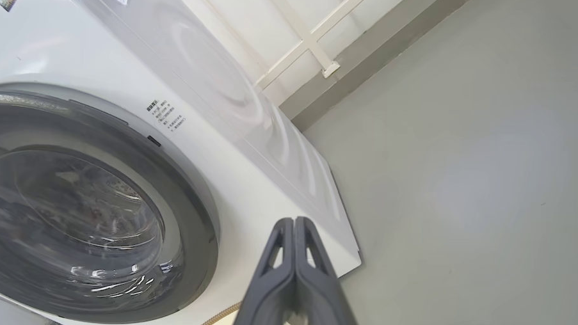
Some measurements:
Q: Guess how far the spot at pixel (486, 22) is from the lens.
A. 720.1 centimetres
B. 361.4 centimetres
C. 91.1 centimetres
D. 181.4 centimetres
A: C
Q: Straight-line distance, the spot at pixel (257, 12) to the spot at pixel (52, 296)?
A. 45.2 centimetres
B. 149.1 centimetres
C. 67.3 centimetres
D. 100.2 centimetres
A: D
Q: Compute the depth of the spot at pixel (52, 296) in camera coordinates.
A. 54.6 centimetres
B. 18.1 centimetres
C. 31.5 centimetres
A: A
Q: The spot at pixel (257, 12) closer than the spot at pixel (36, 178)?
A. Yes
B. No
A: B
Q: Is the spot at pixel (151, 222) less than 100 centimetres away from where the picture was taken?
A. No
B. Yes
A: B
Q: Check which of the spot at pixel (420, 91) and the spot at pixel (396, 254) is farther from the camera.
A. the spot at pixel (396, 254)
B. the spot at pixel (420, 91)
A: B
